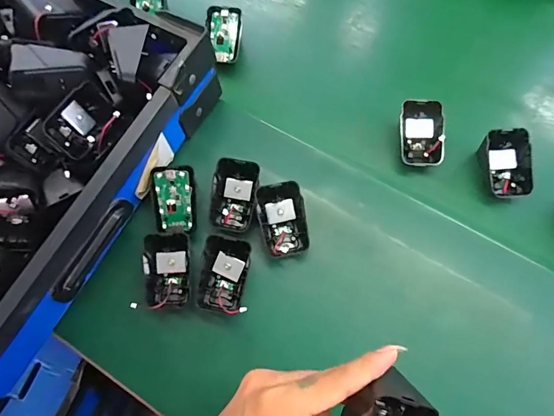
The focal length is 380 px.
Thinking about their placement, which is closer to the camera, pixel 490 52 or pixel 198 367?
pixel 198 367

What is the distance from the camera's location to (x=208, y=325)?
366mm

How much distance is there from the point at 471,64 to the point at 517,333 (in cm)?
48.0

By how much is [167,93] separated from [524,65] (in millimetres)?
581

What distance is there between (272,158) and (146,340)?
8.83 inches

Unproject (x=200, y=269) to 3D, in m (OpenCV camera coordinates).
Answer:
(-0.070, 0.057, 0.358)

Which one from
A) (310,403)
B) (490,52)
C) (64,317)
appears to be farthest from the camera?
(490,52)

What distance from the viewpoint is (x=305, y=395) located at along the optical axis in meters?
0.215

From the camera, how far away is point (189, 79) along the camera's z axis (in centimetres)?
37.1

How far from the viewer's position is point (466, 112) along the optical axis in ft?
2.238

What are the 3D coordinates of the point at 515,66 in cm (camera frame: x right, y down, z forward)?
(39.3, -23.3, 62.1)

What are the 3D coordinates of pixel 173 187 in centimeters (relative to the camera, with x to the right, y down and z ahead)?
(-9.9, -2.0, 37.2)

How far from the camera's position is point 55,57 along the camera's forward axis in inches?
14.08

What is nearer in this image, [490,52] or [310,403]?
[310,403]

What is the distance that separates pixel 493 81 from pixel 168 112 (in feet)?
1.852

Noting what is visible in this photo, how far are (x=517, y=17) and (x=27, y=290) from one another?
0.727 m

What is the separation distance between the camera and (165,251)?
14.31 inches

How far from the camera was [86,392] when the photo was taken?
42.6cm

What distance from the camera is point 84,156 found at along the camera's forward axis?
35.4cm

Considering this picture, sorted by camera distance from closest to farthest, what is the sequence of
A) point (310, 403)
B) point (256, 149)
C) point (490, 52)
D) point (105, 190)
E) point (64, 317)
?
point (310, 403) < point (105, 190) < point (64, 317) < point (256, 149) < point (490, 52)

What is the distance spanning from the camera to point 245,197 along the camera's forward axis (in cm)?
38.9

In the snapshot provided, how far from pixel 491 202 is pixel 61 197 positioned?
0.421 meters
